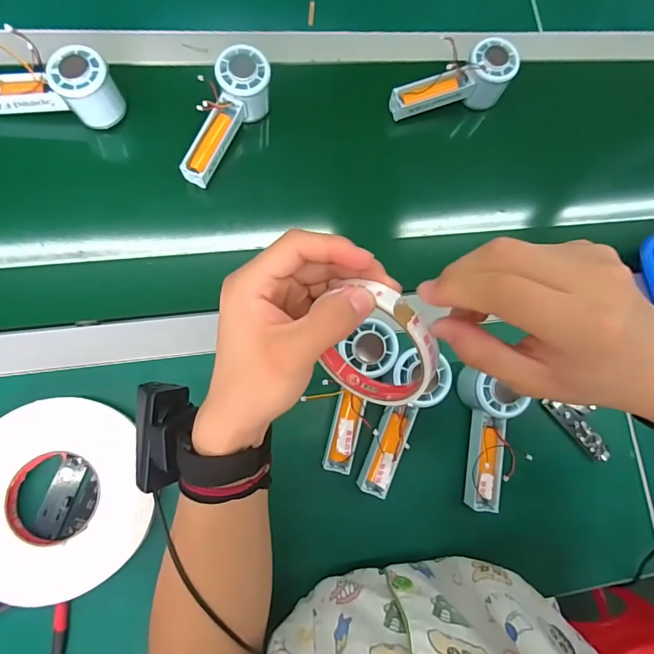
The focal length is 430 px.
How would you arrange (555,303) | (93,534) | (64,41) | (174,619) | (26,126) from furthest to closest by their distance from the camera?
1. (26,126)
2. (64,41)
3. (93,534)
4. (174,619)
5. (555,303)

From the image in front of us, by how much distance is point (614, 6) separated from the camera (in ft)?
2.240

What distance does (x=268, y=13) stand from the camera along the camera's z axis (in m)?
0.603

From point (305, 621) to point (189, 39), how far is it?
0.627 m

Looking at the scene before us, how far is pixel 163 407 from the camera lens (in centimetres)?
28.7

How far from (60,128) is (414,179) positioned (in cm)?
102.5

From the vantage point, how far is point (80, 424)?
1.324 ft

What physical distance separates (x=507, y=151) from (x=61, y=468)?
112.7 cm

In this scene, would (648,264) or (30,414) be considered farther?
(648,264)

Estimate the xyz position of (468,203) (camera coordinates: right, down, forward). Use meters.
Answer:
(0.409, -0.358, 1.244)

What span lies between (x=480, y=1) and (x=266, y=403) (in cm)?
67.5

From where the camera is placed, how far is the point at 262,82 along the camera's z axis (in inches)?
18.12

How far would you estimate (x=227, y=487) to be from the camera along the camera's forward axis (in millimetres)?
277

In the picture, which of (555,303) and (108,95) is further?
(108,95)

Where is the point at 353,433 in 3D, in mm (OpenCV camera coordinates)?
(27, 105, 425)

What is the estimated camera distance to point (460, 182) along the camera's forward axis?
1.225 metres

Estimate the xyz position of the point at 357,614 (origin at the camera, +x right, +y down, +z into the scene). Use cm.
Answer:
(2.3, 21.8, 32.6)

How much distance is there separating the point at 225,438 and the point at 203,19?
59.8cm

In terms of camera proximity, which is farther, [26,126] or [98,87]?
[26,126]

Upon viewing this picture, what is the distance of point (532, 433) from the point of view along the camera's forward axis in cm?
48.3

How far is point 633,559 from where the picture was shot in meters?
0.472

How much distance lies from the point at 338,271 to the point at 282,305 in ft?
0.129

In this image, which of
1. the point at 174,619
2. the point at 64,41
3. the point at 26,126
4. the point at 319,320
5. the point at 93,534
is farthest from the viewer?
the point at 26,126
